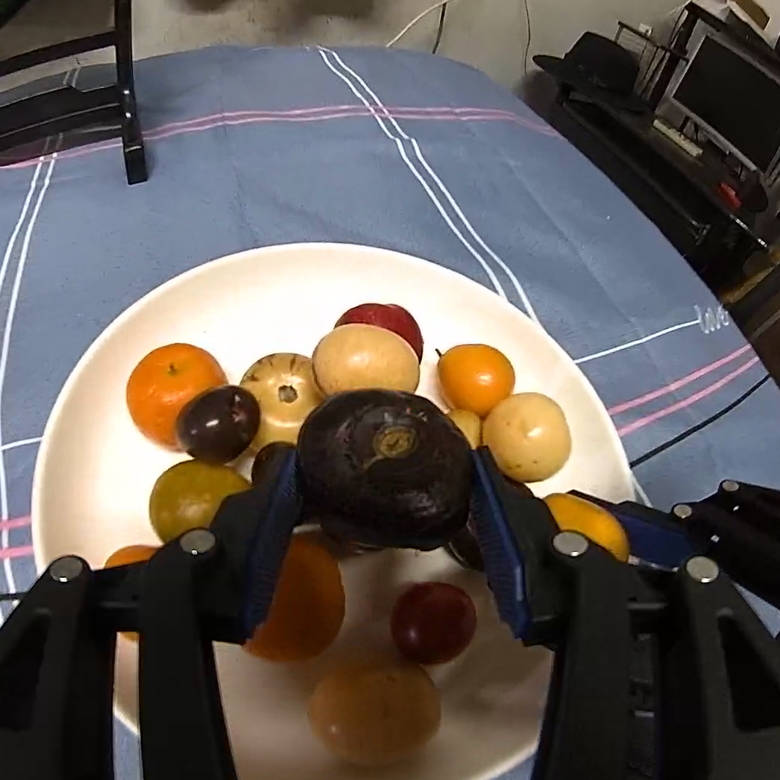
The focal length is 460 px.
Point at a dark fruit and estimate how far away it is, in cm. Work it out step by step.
Location: (218, 425)
Edges: (193, 398), (245, 449)
Span in pixels = sqrt((245 - 193)^2 + (449 - 398)^2) = 73 px
Actual span: about 2.5 cm
Depth = focal length * actual span / span in pixels = 460 * 2.5 / 73 = 15.8 cm
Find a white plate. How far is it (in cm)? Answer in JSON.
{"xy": [243, 307], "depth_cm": 22.1}
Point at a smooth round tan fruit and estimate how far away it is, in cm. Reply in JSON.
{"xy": [525, 432], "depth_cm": 17.0}
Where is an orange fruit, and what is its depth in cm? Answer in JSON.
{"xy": [165, 381], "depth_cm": 16.5}
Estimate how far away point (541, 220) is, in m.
0.335
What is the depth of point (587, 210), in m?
0.360
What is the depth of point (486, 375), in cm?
20.4
